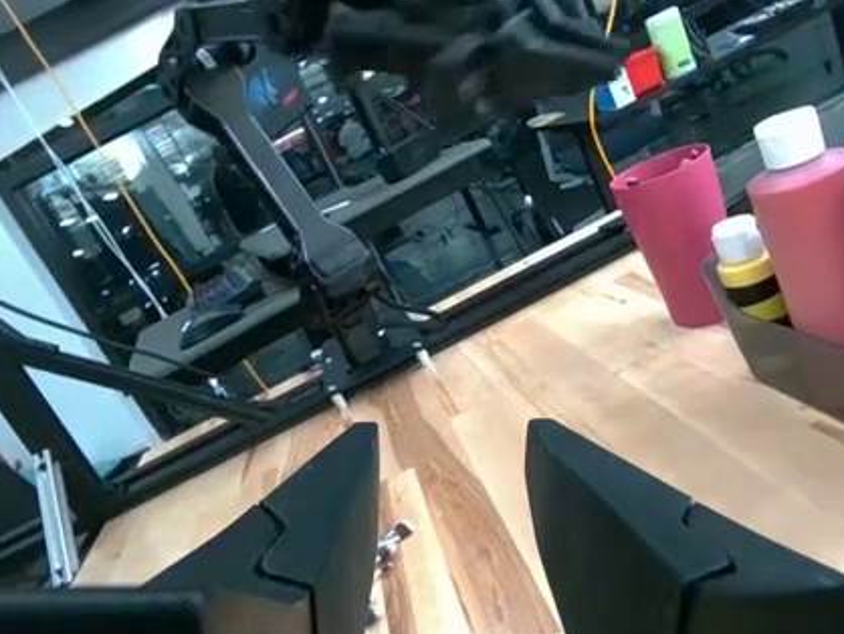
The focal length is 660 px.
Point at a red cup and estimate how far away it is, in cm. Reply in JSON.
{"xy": [667, 190], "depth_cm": 48.6}
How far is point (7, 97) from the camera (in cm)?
353.9
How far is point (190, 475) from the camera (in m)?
0.774
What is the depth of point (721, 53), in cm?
242.5
